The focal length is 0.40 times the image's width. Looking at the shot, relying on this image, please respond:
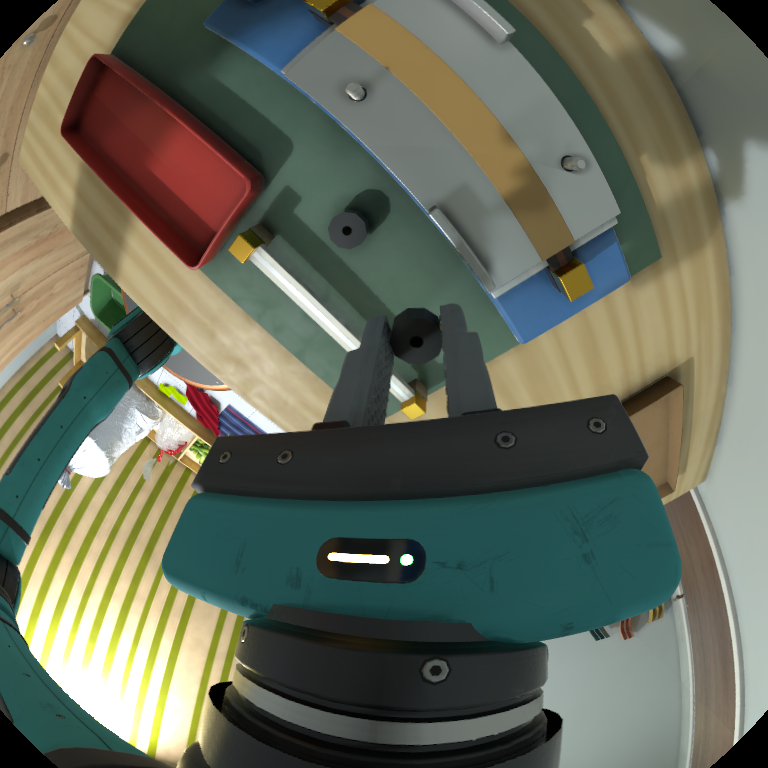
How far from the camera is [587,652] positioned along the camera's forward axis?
1.02 meters

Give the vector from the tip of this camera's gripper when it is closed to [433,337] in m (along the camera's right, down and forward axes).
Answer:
(0.006, 0.007, -0.012)

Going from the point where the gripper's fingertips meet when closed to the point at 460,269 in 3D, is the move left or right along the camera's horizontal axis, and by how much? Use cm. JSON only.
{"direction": "right", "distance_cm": 3.8}

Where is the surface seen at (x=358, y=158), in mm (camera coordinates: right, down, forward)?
(-16, -146, 158)

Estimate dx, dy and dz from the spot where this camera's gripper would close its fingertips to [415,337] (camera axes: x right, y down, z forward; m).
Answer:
(-0.001, 0.005, 0.000)

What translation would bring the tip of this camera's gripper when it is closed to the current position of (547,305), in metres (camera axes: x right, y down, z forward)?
(0.083, -0.019, 0.012)

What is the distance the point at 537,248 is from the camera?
0.402 feet

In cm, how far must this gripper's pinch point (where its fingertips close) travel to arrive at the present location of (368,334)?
2.9

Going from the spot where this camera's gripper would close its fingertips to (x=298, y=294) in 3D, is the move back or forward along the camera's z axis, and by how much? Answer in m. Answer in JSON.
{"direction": "forward", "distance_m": 0.055}

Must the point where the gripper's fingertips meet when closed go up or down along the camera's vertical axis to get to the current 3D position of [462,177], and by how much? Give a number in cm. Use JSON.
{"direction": "up", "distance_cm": 6.2}

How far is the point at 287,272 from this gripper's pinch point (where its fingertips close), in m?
0.11

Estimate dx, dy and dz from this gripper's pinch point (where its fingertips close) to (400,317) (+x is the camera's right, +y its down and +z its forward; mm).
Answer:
(-9, -2, -10)

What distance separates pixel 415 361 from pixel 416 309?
25 mm

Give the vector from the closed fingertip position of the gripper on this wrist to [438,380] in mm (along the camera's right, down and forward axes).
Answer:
(32, 25, 119)

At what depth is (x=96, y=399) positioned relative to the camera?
35.8 cm

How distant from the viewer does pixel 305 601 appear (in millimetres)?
40

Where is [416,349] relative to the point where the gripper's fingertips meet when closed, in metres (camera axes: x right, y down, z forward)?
(-0.001, 0.012, -0.007)

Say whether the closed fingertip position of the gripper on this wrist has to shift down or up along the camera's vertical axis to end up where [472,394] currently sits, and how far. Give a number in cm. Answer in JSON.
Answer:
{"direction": "down", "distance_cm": 3.2}

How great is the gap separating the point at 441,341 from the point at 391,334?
23 mm

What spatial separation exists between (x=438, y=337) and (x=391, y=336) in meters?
0.02
